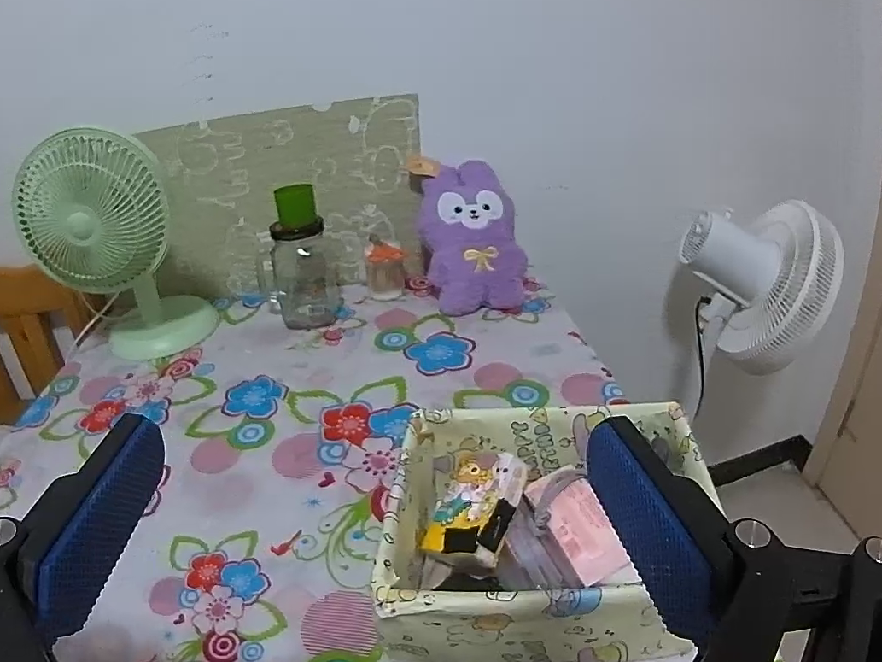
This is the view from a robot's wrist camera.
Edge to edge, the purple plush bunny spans 12 centimetres.
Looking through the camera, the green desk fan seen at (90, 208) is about 54 centimetres away.
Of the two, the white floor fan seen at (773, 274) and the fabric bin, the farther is the white floor fan.
